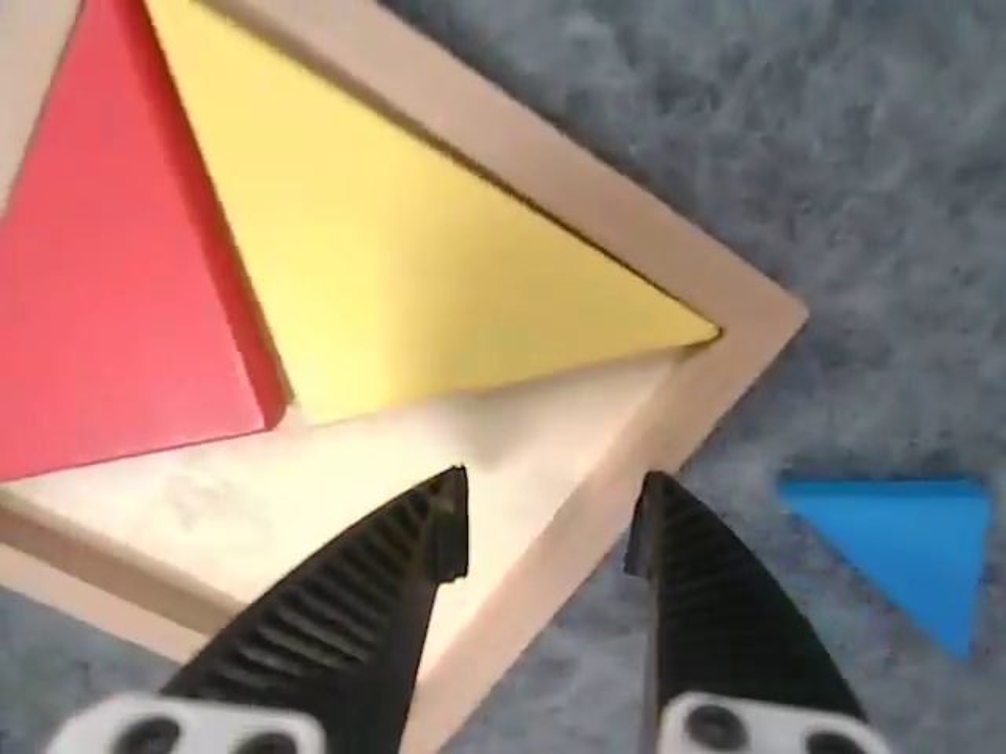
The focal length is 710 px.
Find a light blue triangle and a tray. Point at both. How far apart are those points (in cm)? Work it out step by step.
Light blue triangle: at (906, 542), depth ≈ 12.4 cm
Tray: at (741, 338), depth ≈ 11.2 cm
Gap in the image plane ≈ 4.8 cm
Depth gap = 12.4 - 11.2 = 1.2 cm
Straight-line distance = √(gap in the image plane² + depth gap²) = √(4.8² + 1.2²) = 4.9 cm
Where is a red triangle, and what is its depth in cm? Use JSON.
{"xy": [112, 300], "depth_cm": 11.0}
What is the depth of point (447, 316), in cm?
11.0
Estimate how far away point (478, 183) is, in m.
0.102
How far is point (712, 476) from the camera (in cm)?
13.1
